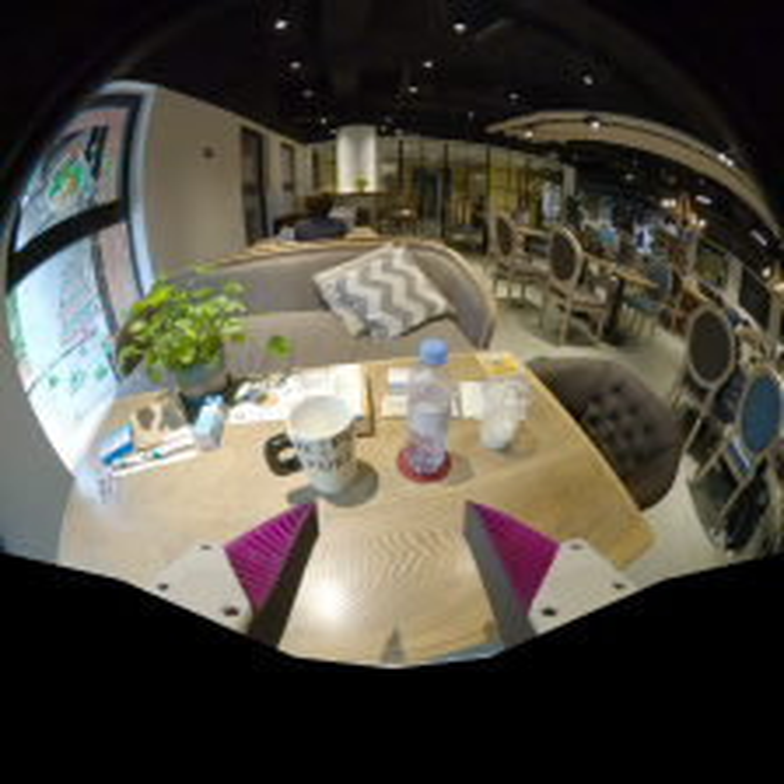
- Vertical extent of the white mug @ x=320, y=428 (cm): 12.9
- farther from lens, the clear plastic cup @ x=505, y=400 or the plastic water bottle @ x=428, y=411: clear plastic cup
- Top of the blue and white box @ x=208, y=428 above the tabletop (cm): 4.0
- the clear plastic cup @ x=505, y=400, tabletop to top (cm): 10.5
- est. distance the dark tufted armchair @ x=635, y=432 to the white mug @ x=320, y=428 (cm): 87.5
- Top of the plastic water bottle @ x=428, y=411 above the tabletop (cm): 21.2
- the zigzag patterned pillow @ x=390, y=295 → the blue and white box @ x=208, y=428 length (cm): 98.9
